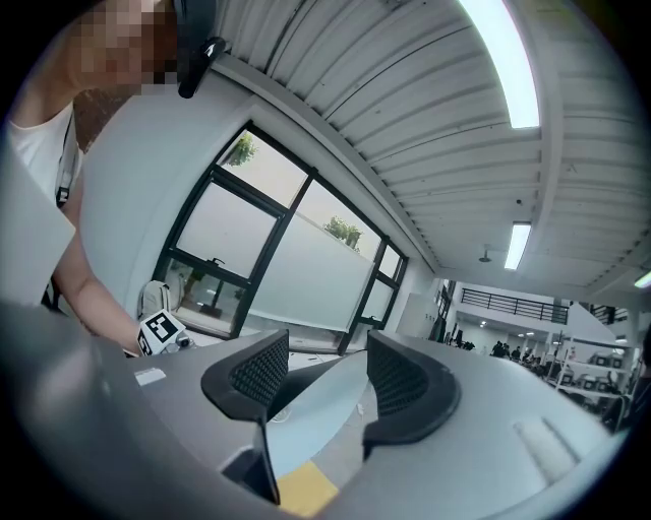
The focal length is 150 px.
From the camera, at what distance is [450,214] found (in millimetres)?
1787

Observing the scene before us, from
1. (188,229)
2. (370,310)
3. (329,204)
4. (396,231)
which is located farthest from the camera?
(370,310)

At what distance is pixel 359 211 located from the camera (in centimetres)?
225.0

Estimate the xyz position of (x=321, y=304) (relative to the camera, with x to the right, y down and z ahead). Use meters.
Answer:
(-0.095, 0.675, 2.059)

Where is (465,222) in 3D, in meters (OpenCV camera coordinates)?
(1.961, -0.469, 1.745)

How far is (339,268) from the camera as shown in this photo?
216.8 centimetres

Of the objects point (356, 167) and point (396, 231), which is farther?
point (396, 231)

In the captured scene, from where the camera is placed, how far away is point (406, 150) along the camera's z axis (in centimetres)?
128.7

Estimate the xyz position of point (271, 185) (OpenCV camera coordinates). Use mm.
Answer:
(-629, -767, 1527)

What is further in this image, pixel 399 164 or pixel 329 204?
pixel 329 204

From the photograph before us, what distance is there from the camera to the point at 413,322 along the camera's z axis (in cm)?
243.7

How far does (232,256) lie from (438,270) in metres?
4.34

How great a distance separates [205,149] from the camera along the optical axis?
88.7cm

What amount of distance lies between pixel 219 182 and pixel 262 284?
114.7 centimetres

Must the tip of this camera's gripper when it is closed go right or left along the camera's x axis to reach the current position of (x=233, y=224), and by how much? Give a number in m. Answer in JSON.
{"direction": "left", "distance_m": 0.926}

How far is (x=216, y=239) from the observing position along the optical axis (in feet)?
4.15

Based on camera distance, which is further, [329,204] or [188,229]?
[329,204]

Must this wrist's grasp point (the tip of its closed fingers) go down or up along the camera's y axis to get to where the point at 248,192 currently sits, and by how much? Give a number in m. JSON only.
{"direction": "up", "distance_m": 0.685}

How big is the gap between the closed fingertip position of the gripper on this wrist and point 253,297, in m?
1.61

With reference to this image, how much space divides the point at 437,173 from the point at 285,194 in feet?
5.61

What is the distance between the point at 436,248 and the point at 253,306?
3373mm

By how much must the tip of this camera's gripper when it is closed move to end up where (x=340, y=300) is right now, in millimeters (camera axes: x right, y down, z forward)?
(178, 616, 2128)

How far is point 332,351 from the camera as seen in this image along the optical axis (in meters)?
2.19

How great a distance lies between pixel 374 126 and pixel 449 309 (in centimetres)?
806.6

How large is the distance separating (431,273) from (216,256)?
4.26 m

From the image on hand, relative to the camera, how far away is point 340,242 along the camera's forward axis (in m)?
2.13

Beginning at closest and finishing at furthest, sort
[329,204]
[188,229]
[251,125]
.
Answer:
[188,229] < [251,125] < [329,204]
